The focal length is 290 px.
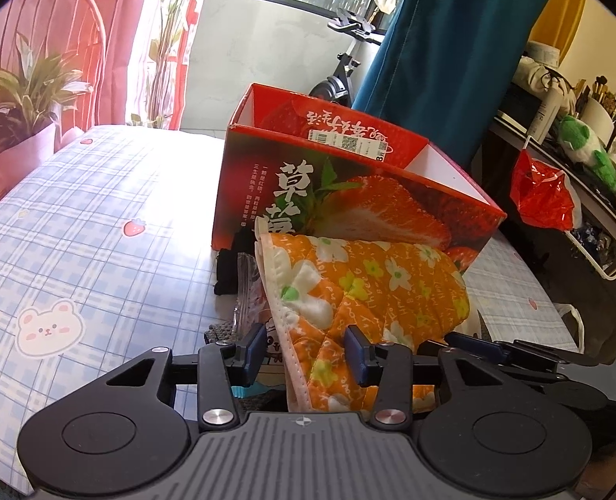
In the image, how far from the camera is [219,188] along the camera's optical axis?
0.236m

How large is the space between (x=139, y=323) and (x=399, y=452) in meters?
0.212

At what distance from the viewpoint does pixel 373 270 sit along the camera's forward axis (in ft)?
0.707

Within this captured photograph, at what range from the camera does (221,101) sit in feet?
5.858

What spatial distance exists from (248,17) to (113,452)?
2.122 metres

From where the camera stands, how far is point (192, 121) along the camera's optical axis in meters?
1.797

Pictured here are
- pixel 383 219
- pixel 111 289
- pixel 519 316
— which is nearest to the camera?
pixel 111 289

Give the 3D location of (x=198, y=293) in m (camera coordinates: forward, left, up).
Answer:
(0.238, 0.094, -0.037)

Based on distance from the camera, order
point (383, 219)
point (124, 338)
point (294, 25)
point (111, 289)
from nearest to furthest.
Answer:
1. point (124, 338)
2. point (111, 289)
3. point (383, 219)
4. point (294, 25)

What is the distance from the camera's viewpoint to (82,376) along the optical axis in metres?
0.145

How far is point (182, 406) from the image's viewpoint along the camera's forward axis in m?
0.162

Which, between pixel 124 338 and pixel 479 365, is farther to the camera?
pixel 124 338

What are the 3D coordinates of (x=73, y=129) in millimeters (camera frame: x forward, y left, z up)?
(372, 427, 227)

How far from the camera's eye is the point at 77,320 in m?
0.174

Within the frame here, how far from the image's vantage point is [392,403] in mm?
63

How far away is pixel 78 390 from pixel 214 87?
208.0 cm

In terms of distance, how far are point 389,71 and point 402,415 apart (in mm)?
579

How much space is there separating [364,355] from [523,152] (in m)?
0.523

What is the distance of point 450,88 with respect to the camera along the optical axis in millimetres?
475

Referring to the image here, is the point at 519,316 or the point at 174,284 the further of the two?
the point at 519,316

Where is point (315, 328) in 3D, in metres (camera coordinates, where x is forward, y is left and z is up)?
(0.155, -0.004, -0.042)

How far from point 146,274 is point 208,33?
1.910 m

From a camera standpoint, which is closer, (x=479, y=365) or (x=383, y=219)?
(x=479, y=365)
